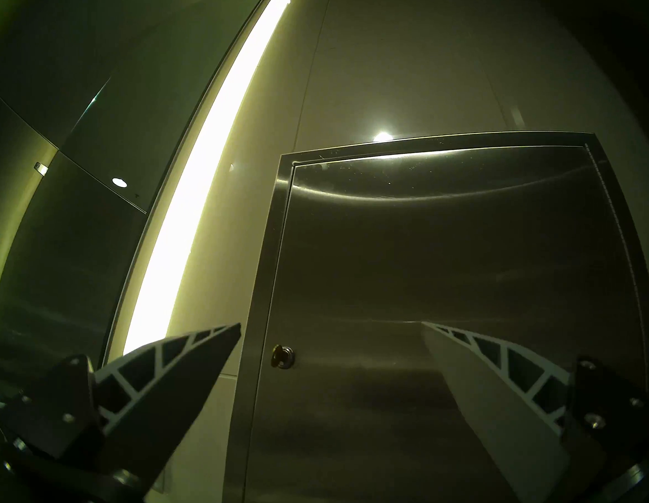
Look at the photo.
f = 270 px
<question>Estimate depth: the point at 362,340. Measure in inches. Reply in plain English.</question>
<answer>The point at 362,340 is at a depth of 10.1 inches.</answer>
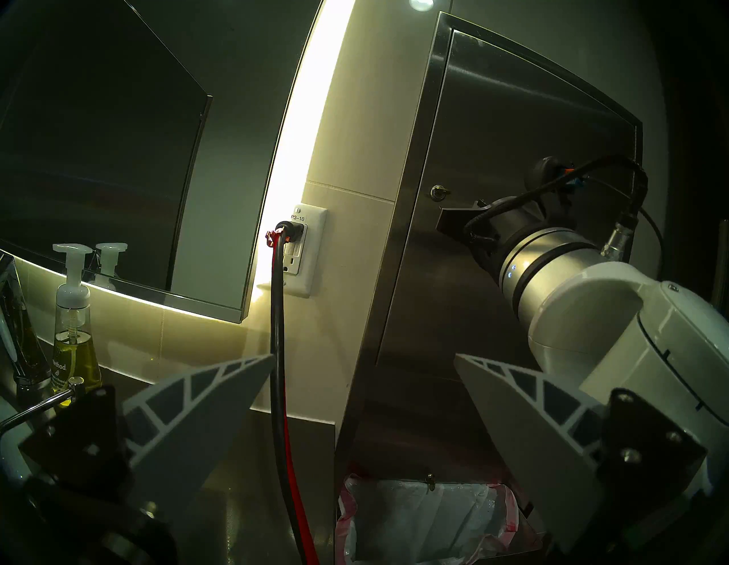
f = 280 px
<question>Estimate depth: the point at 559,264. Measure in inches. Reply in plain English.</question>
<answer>The point at 559,264 is at a depth of 6.1 inches.</answer>
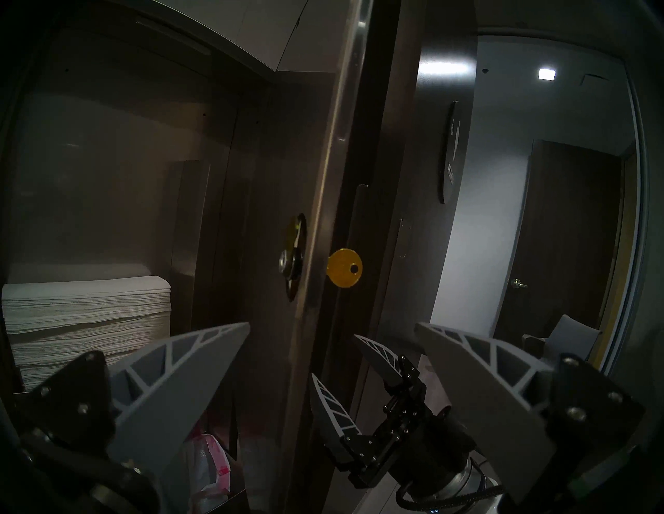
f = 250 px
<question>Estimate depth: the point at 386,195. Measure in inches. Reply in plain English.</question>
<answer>The point at 386,195 is at a depth of 15.1 inches.</answer>
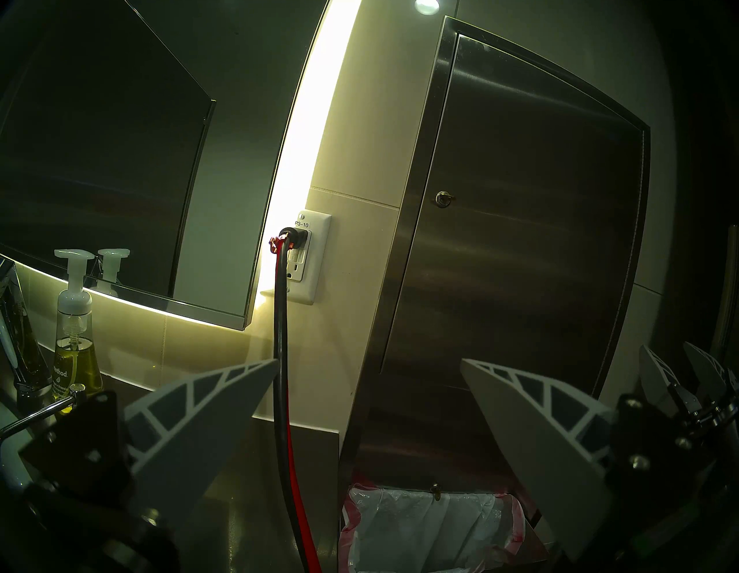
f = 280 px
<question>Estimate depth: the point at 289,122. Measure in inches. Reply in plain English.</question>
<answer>The point at 289,122 is at a depth of 11.5 inches.</answer>
